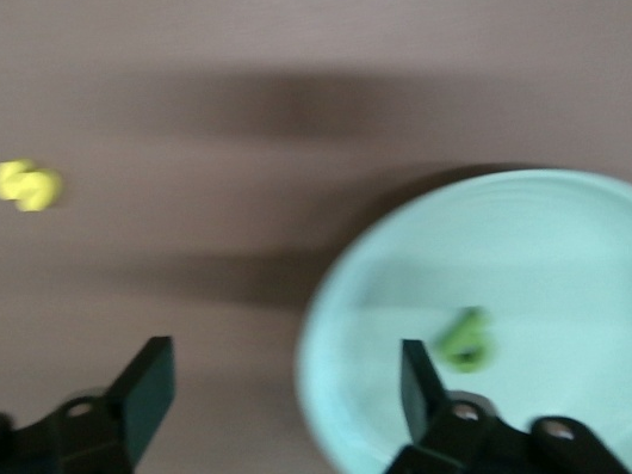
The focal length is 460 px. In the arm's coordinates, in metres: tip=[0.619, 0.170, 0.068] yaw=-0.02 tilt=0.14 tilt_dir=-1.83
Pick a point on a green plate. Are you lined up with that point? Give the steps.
Green plate: at (532, 260)
Spot straight below the gripper: (303, 274)
Offset right in the image ≈ 0.112 m
Offset up in the image ≈ 0.009 m
Image right, in the arm's axes = (cos(yaw), sin(yaw)) = (cos(-0.02), sin(-0.02)) = (1.000, -0.020)
Image up, in the arm's axes = (-sin(yaw), cos(yaw)) = (0.020, 1.000)
Move = offset right * image right + offset up * image up = 0.112 * (1.000, -0.020) + 0.009 * (0.020, 1.000) = (0.112, 0.007) m
New position = tip + move = (0.619, 0.170) + (0.112, 0.007) = (0.731, 0.177) m
Length of the move = sqrt(0.112^2 + 0.007^2) = 0.112 m
Lined up (within 0.02 m)? 0.112 >= 0.02, so no
